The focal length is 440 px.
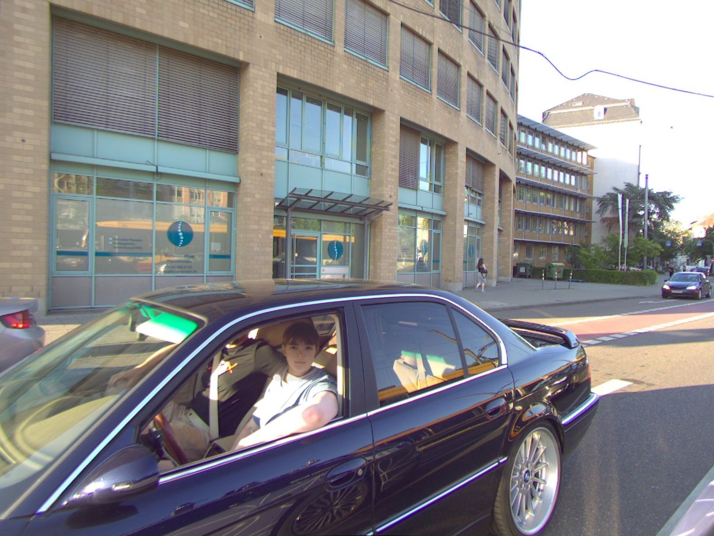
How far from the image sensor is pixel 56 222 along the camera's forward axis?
10931 mm

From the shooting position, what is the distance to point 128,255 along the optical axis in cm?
1183

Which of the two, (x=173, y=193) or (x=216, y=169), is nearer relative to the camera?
(x=216, y=169)

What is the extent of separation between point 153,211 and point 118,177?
1148 millimetres

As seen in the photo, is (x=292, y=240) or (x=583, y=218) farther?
(x=583, y=218)

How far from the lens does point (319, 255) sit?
15.5 metres

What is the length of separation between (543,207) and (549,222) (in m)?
2.70

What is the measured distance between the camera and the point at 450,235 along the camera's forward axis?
2080 cm

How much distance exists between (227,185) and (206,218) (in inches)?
45.4

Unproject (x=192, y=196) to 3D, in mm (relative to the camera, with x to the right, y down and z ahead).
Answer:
(-5700, -2391, 15470)

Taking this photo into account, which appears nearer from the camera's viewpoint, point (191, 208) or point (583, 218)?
point (191, 208)

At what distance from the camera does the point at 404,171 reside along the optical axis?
1841cm

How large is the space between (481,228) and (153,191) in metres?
18.5

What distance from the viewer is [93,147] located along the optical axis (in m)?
11.3

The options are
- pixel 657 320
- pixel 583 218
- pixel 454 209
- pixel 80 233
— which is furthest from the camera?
pixel 583 218

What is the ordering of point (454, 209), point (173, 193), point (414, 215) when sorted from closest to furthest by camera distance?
point (173, 193)
point (414, 215)
point (454, 209)

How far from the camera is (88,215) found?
1128cm

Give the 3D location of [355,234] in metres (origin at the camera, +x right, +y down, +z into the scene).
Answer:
(-0.04, -1.24, 17.05)

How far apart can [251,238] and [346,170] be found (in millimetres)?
6875

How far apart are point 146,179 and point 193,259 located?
239 cm

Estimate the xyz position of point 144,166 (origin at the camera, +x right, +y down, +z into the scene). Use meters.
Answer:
(-5.53, -2.53, 11.66)

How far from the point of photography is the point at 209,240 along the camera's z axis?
1299 cm

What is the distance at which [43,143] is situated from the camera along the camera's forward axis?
10.1 metres
